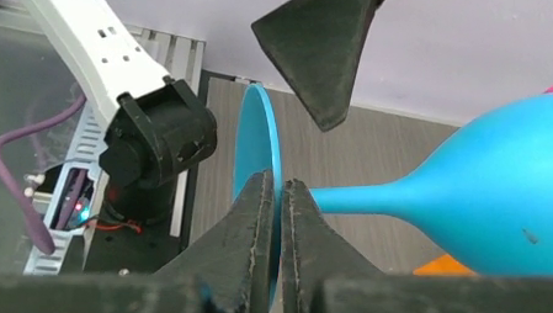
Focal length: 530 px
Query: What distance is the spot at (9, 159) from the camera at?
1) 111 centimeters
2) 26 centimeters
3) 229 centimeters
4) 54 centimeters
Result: 4)
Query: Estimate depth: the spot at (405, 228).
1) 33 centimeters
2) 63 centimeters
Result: 2)
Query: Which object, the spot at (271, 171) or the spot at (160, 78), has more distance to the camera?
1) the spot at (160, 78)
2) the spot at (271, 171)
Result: 1)
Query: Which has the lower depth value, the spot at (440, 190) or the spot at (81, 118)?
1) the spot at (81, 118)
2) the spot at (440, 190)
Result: 2)
